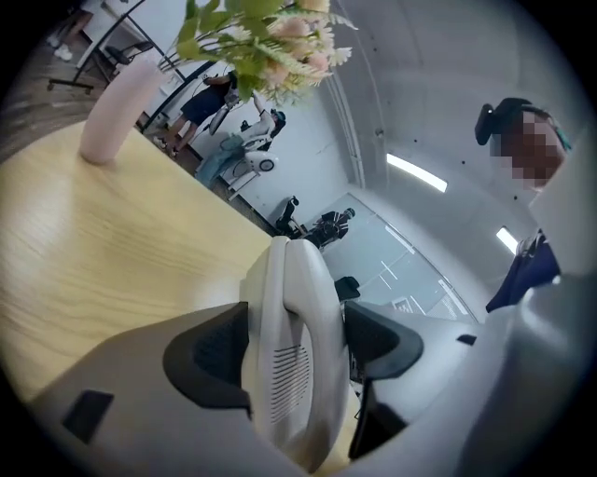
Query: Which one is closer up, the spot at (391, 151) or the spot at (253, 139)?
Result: The spot at (253, 139) is in front.
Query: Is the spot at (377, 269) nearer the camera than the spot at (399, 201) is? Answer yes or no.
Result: yes
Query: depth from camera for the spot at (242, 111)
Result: It's 190 centimetres away.
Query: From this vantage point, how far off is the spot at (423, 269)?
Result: Around 215 centimetres.
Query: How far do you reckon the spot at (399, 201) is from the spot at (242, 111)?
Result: Best guess: 392 centimetres.
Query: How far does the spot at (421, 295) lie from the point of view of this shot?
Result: Somewhere near 198 centimetres.
